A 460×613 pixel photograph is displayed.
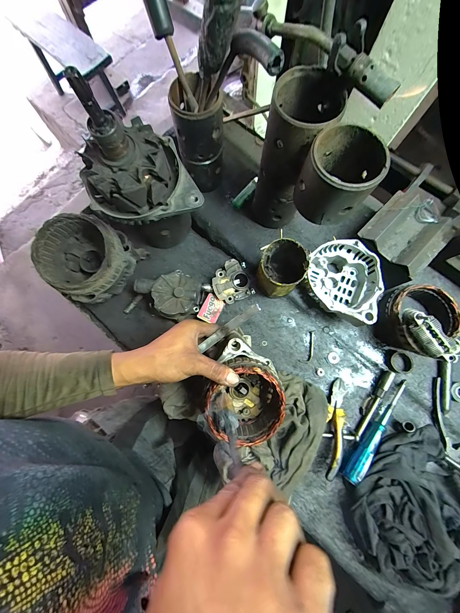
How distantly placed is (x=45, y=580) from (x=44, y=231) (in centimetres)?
42.1

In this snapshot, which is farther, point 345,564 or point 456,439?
point 456,439

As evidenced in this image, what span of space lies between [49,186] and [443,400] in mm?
2539

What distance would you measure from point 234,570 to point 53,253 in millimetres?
489

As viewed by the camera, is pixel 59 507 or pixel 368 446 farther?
pixel 368 446

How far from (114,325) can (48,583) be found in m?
0.36

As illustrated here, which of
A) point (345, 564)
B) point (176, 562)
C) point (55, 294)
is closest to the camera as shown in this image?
point (176, 562)

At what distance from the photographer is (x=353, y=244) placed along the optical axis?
425 mm

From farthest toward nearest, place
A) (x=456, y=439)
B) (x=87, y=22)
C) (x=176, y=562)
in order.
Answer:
(x=87, y=22) > (x=456, y=439) > (x=176, y=562)

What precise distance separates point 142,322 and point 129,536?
313 millimetres

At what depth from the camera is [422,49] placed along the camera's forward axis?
15.60 inches

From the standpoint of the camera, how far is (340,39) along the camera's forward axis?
24.9 centimetres

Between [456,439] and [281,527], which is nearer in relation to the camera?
[281,527]

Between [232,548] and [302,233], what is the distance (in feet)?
1.60

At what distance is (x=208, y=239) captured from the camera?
527mm

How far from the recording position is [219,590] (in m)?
0.12

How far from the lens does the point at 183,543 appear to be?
0.437 ft

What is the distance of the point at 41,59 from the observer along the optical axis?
5.419 ft

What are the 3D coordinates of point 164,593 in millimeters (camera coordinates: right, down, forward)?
(-33, 144, 122)

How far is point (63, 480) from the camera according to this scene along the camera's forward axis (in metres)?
0.23

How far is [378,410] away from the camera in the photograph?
0.44 meters

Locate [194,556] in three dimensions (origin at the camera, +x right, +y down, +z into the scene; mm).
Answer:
(-19, 131, 128)

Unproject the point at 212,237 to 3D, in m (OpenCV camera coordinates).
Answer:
(-0.037, -0.148, 0.518)
